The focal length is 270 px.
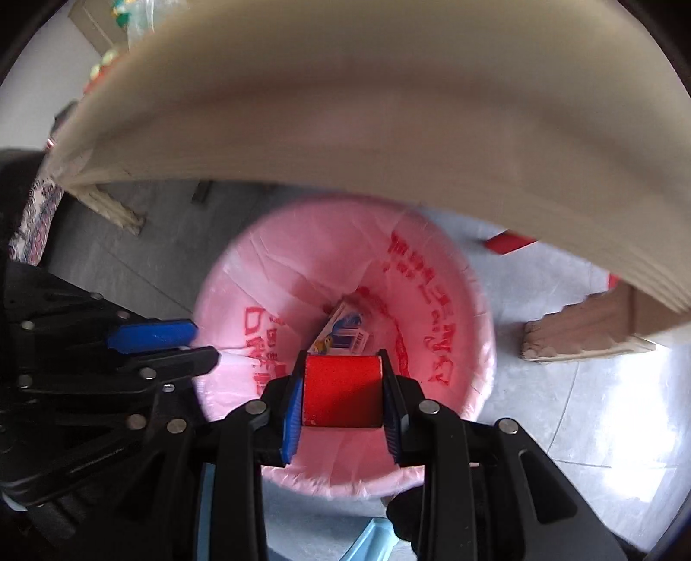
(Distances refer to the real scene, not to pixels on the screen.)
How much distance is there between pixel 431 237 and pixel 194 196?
701mm

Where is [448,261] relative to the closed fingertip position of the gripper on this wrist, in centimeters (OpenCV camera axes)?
(8.4, -6.1, 7.0)

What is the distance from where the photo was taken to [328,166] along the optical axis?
0.120 m

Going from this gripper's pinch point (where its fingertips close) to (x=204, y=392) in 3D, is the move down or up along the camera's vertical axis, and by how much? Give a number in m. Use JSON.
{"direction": "down", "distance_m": 0.054}

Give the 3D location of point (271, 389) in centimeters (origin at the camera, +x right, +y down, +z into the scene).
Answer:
(-2.6, 3.6, 9.0)

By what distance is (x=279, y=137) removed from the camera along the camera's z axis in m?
0.107

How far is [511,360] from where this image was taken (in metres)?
0.391

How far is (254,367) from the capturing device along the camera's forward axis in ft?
0.902

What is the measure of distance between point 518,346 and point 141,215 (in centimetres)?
115.4

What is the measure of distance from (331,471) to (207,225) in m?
0.651

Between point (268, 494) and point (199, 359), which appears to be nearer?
point (199, 359)

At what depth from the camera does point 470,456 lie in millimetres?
61

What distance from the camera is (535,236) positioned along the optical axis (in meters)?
0.104

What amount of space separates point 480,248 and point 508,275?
76mm

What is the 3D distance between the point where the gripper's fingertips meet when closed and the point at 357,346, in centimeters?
25.6

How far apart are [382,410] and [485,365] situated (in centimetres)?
11.3

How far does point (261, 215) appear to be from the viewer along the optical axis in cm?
59.1

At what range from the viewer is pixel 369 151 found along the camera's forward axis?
100 mm

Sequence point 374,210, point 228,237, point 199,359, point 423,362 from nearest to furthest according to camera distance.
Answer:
point 199,359 → point 374,210 → point 423,362 → point 228,237

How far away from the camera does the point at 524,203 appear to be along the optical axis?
86 millimetres

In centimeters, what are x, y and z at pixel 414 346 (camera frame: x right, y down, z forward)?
(9.9, 7.5, 35.2)

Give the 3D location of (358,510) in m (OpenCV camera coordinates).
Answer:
(0.030, 0.414, 0.374)

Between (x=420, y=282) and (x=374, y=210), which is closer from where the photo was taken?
(x=374, y=210)

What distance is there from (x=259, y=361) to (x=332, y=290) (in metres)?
0.148

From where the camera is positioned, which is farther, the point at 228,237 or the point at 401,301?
the point at 228,237

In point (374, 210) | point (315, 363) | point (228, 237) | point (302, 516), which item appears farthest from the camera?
point (228, 237)

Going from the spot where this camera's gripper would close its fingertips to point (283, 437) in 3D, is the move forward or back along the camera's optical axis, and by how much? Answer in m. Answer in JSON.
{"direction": "back", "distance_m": 0.060}
